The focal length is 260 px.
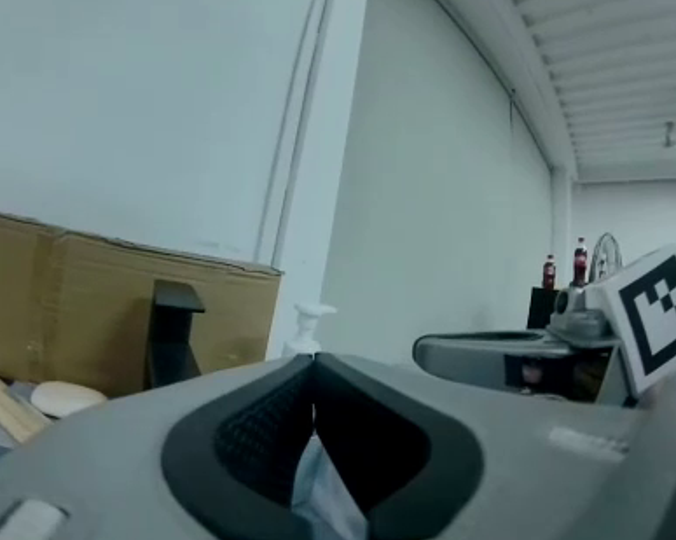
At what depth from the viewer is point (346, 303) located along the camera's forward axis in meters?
0.802

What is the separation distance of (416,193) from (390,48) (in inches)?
22.96

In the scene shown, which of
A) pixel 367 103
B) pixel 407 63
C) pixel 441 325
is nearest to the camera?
pixel 367 103

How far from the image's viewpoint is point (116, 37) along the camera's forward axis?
0.212 meters

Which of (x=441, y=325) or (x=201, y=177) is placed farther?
(x=441, y=325)

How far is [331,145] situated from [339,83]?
5.40 inches

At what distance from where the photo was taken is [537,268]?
2.459m

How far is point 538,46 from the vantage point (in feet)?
4.752

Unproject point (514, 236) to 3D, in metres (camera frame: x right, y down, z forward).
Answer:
(1.349, -0.215, 1.821)

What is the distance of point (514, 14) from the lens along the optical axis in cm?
114.4

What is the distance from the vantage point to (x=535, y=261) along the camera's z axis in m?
2.361

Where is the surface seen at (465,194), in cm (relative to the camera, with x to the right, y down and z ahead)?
(64.1, -35.8, 121.7)

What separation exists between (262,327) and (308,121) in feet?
1.140

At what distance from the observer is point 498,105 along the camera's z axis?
1.529 meters

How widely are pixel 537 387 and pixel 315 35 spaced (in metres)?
0.619

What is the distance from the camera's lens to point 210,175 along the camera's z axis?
34.4 cm

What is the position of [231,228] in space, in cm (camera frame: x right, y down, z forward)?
(-16.1, -6.1, 37.6)

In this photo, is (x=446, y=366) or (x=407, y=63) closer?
(x=446, y=366)

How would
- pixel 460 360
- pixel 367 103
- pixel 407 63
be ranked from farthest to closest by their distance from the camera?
pixel 407 63
pixel 367 103
pixel 460 360

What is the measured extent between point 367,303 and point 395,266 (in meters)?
0.172

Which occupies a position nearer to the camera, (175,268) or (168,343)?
(168,343)

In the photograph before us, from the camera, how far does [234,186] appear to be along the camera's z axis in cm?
36.9

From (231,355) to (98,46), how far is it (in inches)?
19.49
